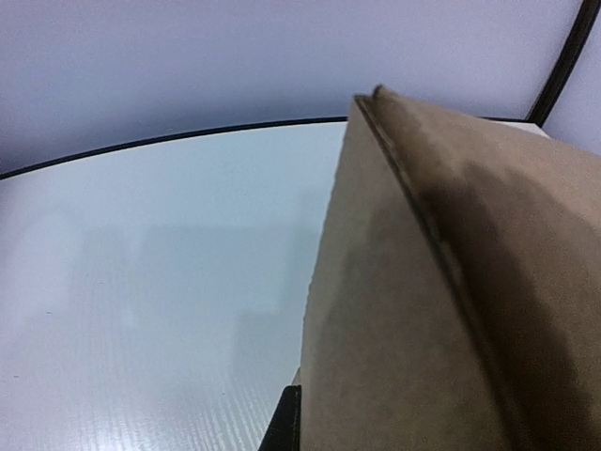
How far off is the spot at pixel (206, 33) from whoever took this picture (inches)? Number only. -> 11.2
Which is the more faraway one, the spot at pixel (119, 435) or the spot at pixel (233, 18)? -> spot at pixel (233, 18)
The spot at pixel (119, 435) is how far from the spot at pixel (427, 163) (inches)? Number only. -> 8.3
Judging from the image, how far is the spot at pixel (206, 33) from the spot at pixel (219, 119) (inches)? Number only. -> 4.4
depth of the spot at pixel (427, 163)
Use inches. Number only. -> 2.4
